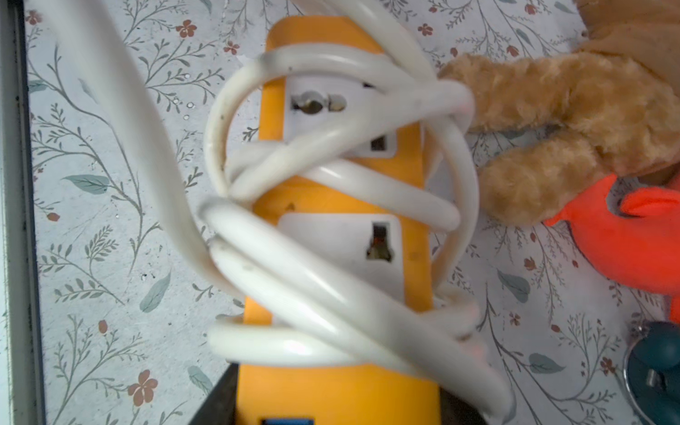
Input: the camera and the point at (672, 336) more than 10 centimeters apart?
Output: Yes.
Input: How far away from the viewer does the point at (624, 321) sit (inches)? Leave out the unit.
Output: 11.3
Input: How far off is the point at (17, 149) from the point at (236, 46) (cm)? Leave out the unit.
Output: 19.8
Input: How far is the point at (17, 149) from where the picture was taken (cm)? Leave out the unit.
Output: 24.3
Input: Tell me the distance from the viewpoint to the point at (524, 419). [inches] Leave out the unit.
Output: 9.9
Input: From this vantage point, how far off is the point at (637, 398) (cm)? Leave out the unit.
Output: 25.9
